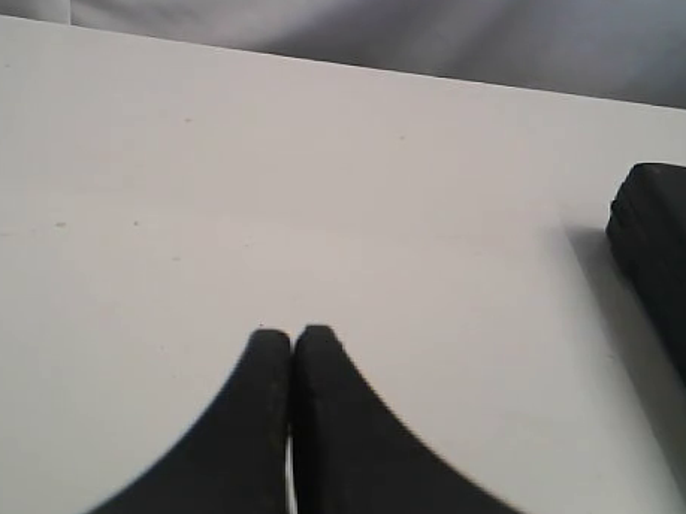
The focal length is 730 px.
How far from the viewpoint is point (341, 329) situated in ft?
1.273

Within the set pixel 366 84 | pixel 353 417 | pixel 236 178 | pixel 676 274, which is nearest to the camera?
pixel 353 417

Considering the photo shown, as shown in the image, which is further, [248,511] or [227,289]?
[227,289]

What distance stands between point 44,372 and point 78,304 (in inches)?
1.85

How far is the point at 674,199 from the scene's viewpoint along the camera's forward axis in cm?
42.7

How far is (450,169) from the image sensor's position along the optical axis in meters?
0.537

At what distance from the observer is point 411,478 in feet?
0.246

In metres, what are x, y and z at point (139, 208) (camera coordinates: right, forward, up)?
(-0.124, 0.442, 0.030)

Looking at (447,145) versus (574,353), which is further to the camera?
(447,145)

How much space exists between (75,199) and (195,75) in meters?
0.202

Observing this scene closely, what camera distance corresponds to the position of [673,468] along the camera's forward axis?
354mm

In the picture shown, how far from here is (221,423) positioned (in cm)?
8.5

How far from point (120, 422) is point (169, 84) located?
33.8 cm

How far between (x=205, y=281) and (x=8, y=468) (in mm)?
141

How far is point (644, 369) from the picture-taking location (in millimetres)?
403

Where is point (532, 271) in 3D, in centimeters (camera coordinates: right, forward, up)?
(11.4, 45.6, -0.8)

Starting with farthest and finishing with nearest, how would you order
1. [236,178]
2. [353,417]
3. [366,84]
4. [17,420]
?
[366,84]
[236,178]
[17,420]
[353,417]

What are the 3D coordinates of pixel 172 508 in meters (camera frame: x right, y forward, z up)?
(-0.015, 0.066, -0.022)

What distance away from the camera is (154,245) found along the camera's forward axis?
41.6 cm

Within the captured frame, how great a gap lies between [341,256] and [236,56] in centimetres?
28.8

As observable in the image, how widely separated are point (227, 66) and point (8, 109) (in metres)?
0.190

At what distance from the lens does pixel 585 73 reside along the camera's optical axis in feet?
2.860

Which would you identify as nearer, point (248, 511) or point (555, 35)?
point (248, 511)
